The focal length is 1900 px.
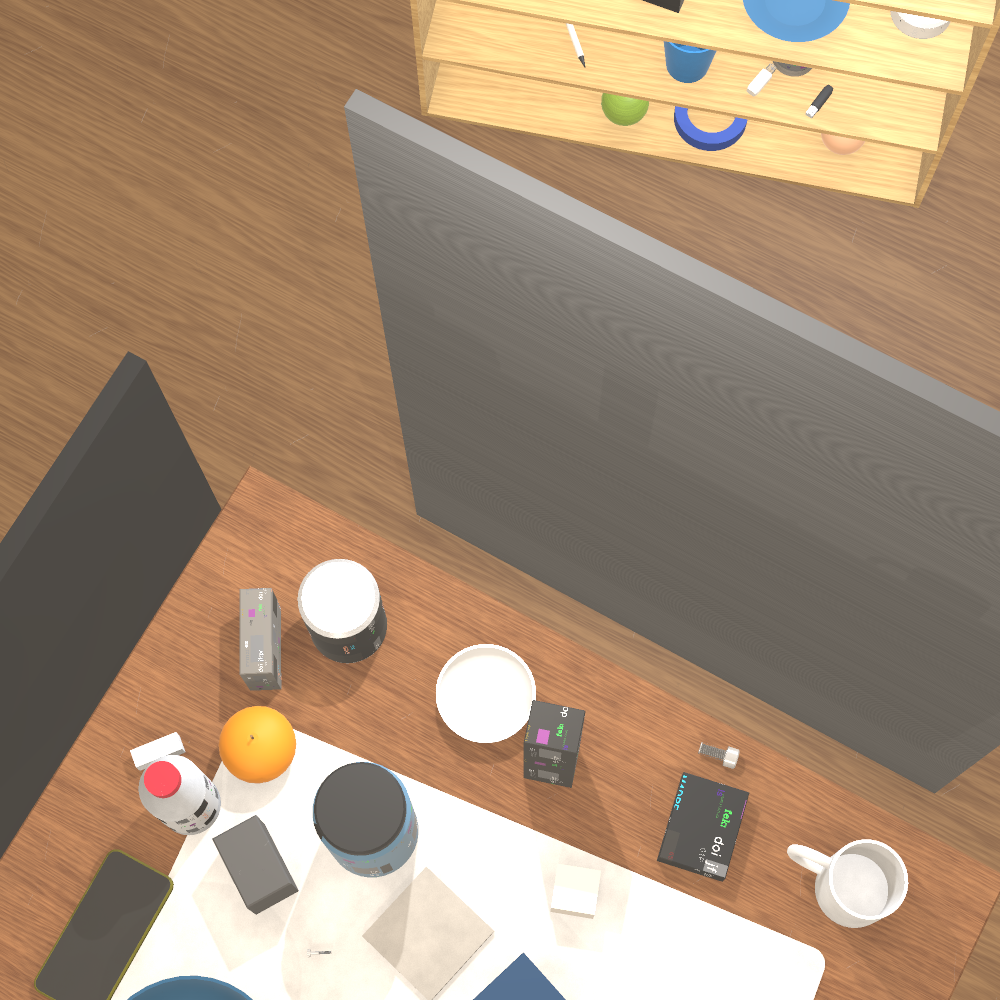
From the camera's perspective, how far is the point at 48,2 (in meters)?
3.052

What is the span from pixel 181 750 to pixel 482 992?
35.7cm

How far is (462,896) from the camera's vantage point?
1736 mm

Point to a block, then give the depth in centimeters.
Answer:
(255,865), 168.3 centimeters

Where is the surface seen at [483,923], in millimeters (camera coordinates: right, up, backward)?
(-15, -383, -1722)

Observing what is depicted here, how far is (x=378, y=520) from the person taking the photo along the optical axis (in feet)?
9.134

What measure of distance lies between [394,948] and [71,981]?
0.955ft

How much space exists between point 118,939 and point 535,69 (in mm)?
1548

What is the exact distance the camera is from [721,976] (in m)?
1.713

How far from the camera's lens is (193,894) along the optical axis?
1739 millimetres

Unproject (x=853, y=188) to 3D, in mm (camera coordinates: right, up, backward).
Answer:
(544, 479, -2927)

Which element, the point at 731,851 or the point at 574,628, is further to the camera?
the point at 574,628

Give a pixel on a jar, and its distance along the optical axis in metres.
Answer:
(366, 819), 1.606 metres

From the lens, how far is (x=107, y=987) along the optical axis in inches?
67.22

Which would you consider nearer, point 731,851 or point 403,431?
point 731,851

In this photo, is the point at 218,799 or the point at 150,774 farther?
the point at 218,799

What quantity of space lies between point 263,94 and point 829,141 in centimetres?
88.5

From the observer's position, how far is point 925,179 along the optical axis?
283.9 centimetres

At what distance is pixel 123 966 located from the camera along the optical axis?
5.619ft
